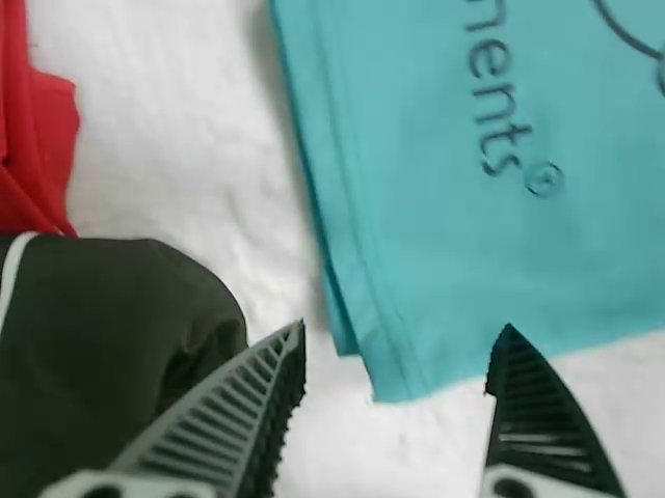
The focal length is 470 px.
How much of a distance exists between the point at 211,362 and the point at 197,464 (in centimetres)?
9.7

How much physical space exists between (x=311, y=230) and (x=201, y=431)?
3.95 inches

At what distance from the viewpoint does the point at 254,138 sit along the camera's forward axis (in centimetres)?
16.7

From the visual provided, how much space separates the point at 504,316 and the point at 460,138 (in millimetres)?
73

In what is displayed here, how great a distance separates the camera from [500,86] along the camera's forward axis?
0.158 meters

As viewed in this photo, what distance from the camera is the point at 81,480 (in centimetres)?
7.2

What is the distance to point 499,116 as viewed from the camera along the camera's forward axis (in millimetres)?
161

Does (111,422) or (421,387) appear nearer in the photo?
(111,422)

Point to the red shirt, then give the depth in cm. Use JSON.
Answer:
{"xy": [31, 136], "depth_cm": 14.9}

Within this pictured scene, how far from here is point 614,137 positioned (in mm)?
163

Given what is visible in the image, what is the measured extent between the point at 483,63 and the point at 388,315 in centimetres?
9.6

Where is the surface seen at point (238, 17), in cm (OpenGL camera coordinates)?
(-3.1, 7.6, -15.4)

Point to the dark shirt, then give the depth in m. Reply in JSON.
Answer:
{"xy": [95, 354], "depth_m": 0.143}

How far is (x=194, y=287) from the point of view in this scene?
152mm

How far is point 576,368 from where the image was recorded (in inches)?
7.74

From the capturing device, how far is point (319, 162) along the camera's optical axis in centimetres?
16.4

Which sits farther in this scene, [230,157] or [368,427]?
[368,427]

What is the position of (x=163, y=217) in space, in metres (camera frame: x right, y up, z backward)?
(-0.064, 0.012, -0.178)

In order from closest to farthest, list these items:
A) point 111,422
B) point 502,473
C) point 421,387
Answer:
point 502,473
point 111,422
point 421,387
